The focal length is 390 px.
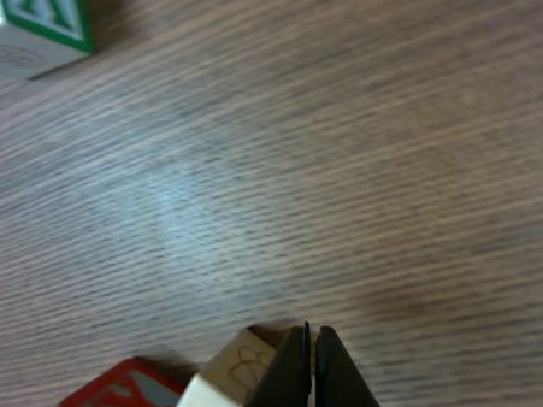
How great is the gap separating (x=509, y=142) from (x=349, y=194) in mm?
43

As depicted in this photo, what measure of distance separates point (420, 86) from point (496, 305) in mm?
61

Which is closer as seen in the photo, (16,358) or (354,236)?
(354,236)

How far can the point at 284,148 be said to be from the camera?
0.114m

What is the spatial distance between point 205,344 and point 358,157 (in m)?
0.077

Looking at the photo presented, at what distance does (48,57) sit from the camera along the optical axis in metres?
0.128

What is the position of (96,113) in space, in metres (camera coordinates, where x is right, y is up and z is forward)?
(-0.057, 0.030, 0.136)

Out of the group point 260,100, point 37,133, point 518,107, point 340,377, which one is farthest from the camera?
point 37,133

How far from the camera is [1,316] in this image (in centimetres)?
15.7

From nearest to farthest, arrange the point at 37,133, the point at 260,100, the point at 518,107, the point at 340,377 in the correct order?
the point at 340,377
the point at 518,107
the point at 260,100
the point at 37,133

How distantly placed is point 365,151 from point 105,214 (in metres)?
0.089

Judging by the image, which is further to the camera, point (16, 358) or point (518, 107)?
point (16, 358)

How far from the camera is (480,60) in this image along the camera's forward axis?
0.094 m

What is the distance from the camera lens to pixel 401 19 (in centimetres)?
10.0

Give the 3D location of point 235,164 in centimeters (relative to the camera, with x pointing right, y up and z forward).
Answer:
(-1.1, 1.2, 12.0)

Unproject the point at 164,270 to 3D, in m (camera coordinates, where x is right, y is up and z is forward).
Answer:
(-0.034, -0.022, 0.131)

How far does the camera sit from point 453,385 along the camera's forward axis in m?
0.103

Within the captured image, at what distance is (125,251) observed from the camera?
13.6cm

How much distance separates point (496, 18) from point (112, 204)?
12.7 centimetres

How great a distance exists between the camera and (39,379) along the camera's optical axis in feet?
0.504

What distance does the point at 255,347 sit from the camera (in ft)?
0.374

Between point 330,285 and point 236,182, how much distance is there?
42 mm

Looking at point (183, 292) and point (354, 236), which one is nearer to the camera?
point (354, 236)
